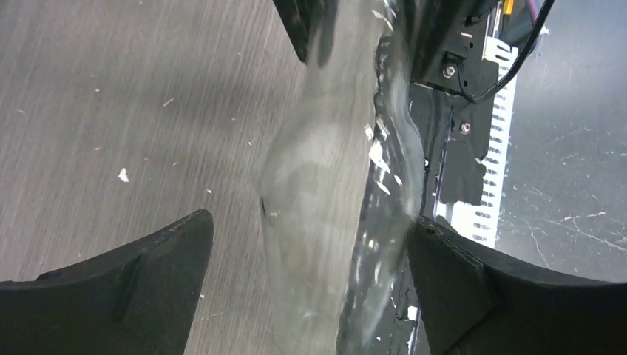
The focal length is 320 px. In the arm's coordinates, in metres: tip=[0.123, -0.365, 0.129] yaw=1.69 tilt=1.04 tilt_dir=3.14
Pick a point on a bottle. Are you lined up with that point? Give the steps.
Bottle: pixel (342, 175)
Where the gripper would land if lowered straight down: (307, 217)
Gap right in the picture ≈ 0.000 m
Gap up in the picture ≈ 0.011 m
Picture right, in the arm's axes = (cos(yaw), sin(yaw)) = (cos(1.69), sin(1.69)) = (-0.119, 0.993)
Picture up, in the arm's axes = (-sin(yaw), cos(yaw)) = (-0.993, -0.119)
Move = gap right × picture right + gap up × picture up = 0.000 × (-0.119, 0.993) + 0.011 × (-0.993, -0.119) = (-0.011, -0.001) m
Target = tip + move = (0.123, -0.365) + (-0.011, -0.001) = (0.112, -0.366) m
Length of the move = √((-0.011)² + (-0.001)²) = 0.011 m
Lined up (within 0.02 m)? 0.011 < 0.02, so yes
